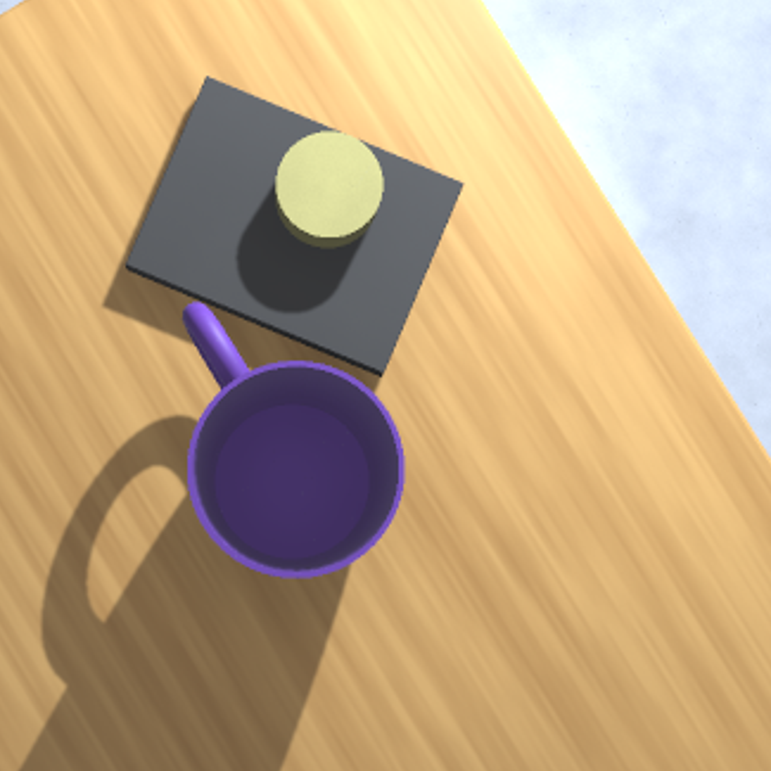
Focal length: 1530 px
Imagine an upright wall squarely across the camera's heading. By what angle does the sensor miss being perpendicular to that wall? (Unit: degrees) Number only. 9
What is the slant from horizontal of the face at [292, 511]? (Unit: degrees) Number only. 0
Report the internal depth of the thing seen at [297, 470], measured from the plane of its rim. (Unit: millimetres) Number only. 63
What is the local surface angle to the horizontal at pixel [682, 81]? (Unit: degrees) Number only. 0
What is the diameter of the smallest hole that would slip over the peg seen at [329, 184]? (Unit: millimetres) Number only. 39
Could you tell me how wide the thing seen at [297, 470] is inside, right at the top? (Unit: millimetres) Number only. 69
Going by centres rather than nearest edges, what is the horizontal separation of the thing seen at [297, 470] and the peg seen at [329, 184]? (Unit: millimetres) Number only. 108
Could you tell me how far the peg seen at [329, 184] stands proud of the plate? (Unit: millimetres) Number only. 17
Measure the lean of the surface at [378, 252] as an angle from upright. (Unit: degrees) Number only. 90
